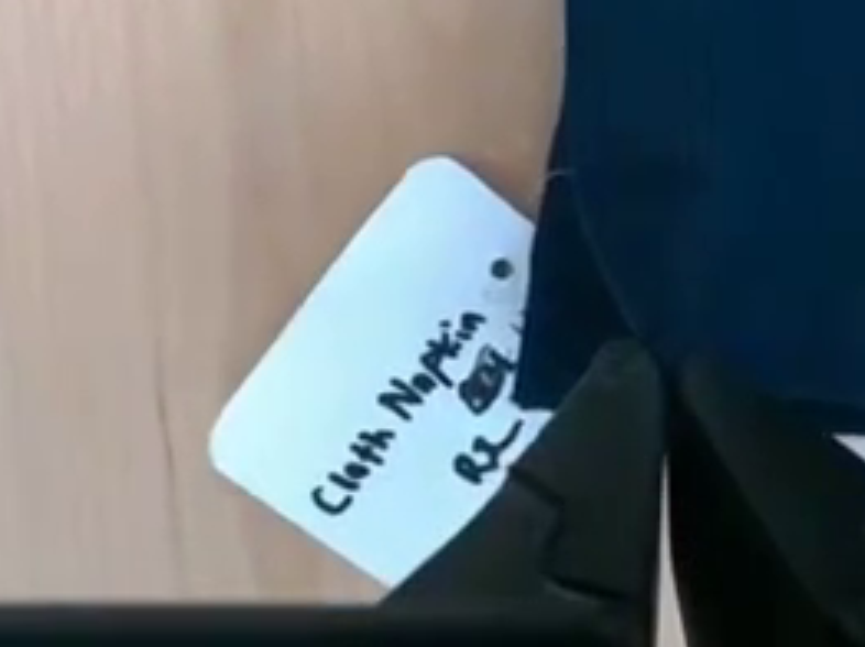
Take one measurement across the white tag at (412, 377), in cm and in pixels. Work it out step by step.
Actual size ≈ 5.3 cm
Endpoints: (304, 525), (527, 222)
Apparent size = √((527 - 304)² + (525 - 222)²) = 376 px
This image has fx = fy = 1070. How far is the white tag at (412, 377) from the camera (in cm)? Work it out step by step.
Depth = focal length · actual size / apparent size = 1070 · 5.3 / 376 = 15.1 cm
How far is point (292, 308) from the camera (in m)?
0.14
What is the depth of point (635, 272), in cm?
13.5
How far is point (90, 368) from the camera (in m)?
0.15
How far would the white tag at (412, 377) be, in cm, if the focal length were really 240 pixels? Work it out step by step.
Depth = focal length · actual size / apparent size = 240 · 5.3 / 376 = 3.4 cm
